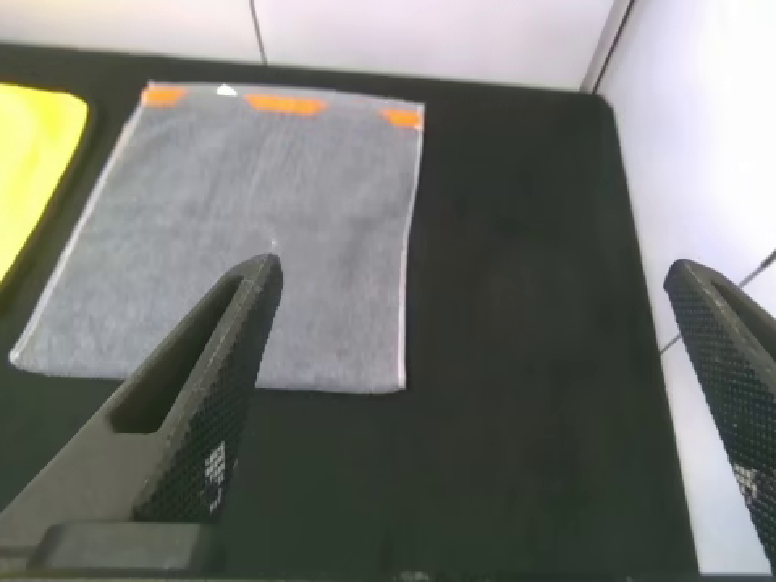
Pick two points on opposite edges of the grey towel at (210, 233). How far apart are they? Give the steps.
Physical span ≈ 32.5 cm
Endpoints: (76, 224), (408, 248)
Span in pixels = √((408 - 76)² + (248 - 224)²) = 333 px
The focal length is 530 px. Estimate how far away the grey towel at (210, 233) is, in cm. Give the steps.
Depth = focal length · physical span / span in pixels = 530 · 32.5 / 333 = 51.7 cm
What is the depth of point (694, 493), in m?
0.420
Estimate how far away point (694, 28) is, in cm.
46.9
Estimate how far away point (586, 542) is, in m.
0.405
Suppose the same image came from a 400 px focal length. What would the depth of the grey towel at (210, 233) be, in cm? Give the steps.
Depth = focal length · physical span / span in pixels = 400 · 32.5 / 333 = 39.0 cm
